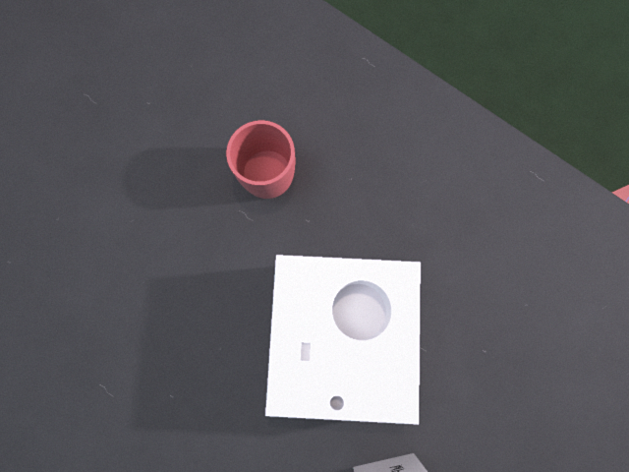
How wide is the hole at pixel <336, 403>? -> Around 8 mm
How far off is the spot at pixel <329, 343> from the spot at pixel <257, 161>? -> Around 150 mm
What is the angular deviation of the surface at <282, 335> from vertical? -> Around 90 degrees
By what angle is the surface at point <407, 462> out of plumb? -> Around 0 degrees
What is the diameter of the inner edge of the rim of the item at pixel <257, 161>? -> Around 40 mm
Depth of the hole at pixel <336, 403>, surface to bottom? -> Around 14 mm
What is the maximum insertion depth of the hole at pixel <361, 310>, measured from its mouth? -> Around 26 mm
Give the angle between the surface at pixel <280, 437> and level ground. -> Around 0 degrees
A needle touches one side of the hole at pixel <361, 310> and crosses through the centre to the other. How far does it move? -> Around 36 mm
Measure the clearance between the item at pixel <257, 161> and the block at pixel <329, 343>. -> Around 48 mm
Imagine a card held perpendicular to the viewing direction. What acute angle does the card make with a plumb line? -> Around 79 degrees
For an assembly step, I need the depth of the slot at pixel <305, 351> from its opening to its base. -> Around 5 mm
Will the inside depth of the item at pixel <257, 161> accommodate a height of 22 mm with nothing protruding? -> Yes
